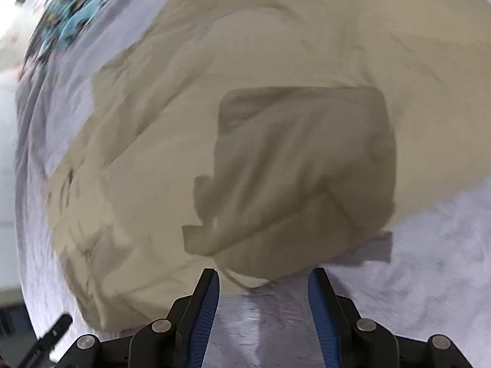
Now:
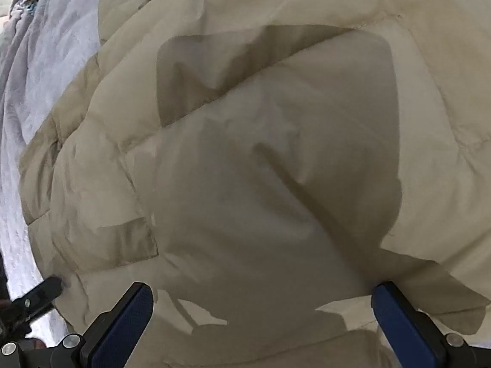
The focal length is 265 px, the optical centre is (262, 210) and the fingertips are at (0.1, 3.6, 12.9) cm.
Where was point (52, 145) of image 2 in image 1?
[68, 174]
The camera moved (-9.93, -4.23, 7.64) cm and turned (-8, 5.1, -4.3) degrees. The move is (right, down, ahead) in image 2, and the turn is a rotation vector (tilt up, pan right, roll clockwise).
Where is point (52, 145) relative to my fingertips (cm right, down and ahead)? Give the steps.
Match in image 1: (68, 174)
Lens distortion: too large to triangulate
Depth ≈ 21.2 cm
Right of the camera ≈ -22.7 cm
Down from the camera ≈ -7.0 cm
From the fingertips = (right, down, depth) - fingertips = (-22.7, -7.0, 21.2) - (0.1, 3.6, 12.9) = (-22.8, -10.6, 8.3) cm
Between the fingers? no
